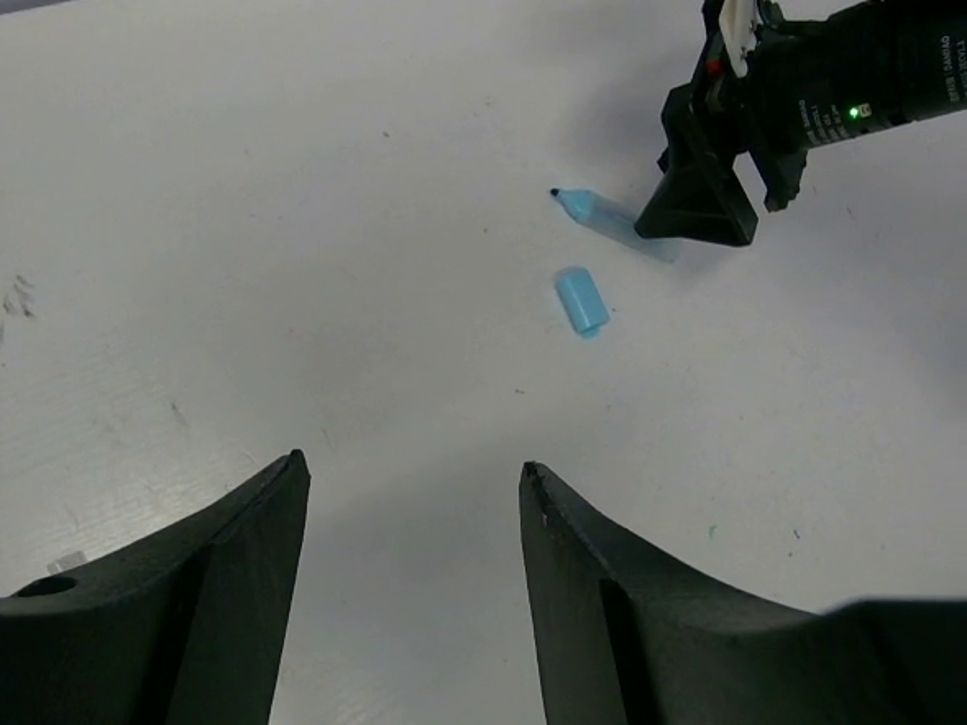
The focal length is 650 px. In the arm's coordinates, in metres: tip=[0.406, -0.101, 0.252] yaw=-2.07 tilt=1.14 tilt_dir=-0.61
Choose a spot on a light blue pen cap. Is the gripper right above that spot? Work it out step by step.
Light blue pen cap: at (585, 307)
Spot straight below the gripper: (333, 522)
Error right in the picture: about 0.155 m
Error up in the picture: about 0.144 m
Picture right, in the arm's axes = (cos(yaw), sin(yaw)) = (cos(-2.07), sin(-2.07)) = (-0.479, -0.878)
Picture up, in the arm's axes = (-sin(yaw), cos(yaw)) = (0.878, -0.479)
Move = error right * picture right + error up * picture up = 0.155 * (-0.479, -0.878) + 0.144 * (0.878, -0.479) = (0.052, -0.205) m
Goal = tip + move = (0.406, -0.101) + (0.052, -0.205) = (0.458, -0.306) m
Length of the move = sqrt(0.052^2 + (-0.205)^2) = 0.211 m
Lined up (within 0.02 m)? 0.211 >= 0.02, so no
